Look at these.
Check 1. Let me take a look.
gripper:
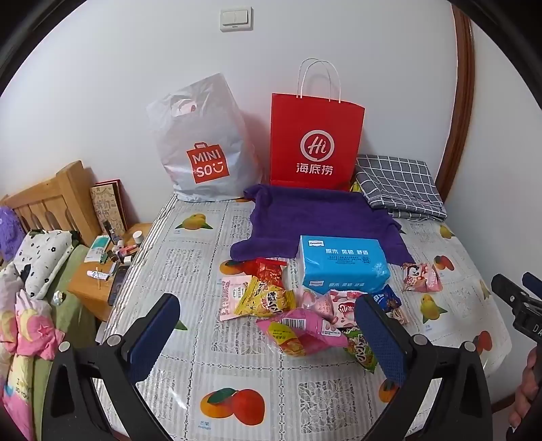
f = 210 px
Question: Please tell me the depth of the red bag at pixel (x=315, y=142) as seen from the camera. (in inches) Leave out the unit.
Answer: 18.2

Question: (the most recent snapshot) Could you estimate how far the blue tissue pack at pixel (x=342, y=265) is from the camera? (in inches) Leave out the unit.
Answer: 12.4

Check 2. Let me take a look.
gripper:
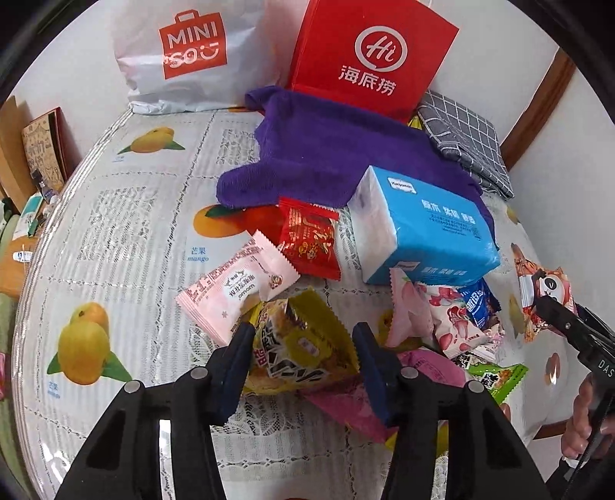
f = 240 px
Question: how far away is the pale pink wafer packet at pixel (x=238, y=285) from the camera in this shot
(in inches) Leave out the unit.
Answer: 5.7

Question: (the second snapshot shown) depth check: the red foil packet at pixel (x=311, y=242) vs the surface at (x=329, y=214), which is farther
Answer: surface at (x=329, y=214)

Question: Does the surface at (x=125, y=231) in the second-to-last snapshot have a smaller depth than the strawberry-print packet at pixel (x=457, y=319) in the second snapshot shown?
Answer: no

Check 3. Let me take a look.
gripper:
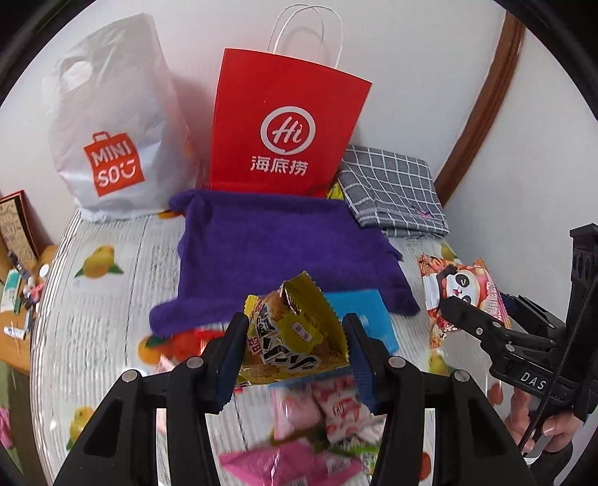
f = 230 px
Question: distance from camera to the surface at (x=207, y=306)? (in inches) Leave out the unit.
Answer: 9.4

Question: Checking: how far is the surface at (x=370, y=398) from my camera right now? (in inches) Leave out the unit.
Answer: 2.7

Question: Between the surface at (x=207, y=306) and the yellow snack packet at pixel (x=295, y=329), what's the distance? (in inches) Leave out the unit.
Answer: 6.7

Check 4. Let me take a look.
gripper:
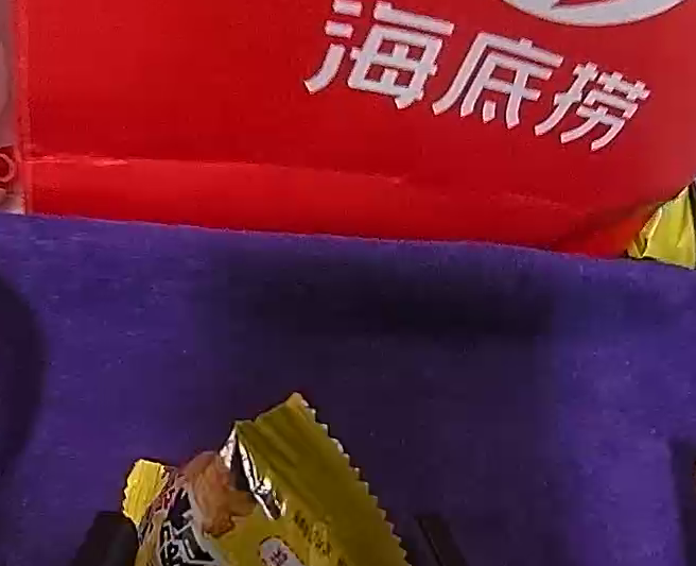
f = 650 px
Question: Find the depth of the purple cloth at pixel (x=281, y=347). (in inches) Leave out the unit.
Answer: 7.3

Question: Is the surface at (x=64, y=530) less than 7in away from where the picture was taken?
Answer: yes

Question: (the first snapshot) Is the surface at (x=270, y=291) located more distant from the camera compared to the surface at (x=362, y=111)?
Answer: no

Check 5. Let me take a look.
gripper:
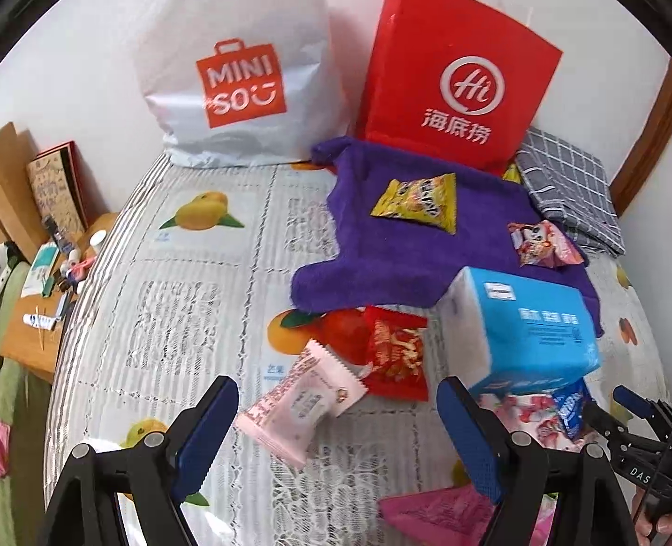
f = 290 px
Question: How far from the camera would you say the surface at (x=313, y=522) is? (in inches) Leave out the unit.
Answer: 5.1

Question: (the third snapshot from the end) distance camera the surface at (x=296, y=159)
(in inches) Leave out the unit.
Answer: 14.0

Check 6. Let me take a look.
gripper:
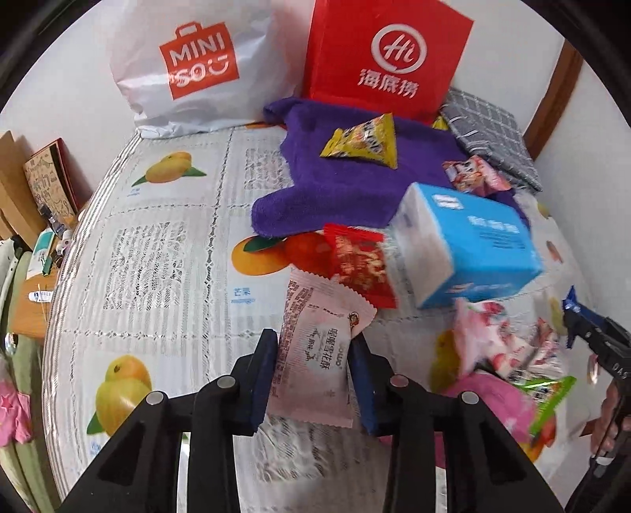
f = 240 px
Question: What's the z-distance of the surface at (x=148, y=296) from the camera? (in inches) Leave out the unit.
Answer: 6.0

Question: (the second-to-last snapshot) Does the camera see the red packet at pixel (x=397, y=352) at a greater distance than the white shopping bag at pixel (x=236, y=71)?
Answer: no

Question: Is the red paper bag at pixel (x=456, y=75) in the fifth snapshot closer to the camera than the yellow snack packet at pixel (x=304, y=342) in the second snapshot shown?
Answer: no

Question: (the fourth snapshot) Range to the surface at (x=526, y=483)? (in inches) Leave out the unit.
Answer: 7.6

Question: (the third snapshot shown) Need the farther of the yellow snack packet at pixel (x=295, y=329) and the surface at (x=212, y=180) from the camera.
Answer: surface at (x=212, y=180)

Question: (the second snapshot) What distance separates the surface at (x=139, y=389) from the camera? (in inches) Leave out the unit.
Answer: 2.4

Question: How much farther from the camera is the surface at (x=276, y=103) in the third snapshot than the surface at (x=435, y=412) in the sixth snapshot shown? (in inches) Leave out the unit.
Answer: 8.1

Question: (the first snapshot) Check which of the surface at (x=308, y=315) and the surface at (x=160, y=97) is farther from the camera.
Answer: surface at (x=160, y=97)

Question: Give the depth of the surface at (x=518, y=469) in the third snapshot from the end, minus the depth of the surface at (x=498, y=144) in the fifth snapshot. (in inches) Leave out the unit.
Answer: -5.5

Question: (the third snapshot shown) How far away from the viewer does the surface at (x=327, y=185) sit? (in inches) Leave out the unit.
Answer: 16.7

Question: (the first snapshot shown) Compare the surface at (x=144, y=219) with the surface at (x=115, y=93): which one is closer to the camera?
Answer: surface at (x=115, y=93)

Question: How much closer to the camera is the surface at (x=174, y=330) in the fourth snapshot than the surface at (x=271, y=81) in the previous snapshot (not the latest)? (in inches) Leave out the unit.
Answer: 3.2

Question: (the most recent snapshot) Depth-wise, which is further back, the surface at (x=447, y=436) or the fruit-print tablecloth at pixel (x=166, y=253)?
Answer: fruit-print tablecloth at pixel (x=166, y=253)

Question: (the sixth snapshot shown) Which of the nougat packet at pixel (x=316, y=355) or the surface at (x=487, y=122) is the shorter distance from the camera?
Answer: nougat packet at pixel (x=316, y=355)

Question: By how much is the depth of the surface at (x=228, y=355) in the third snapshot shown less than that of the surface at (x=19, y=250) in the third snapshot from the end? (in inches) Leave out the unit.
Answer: 2.3

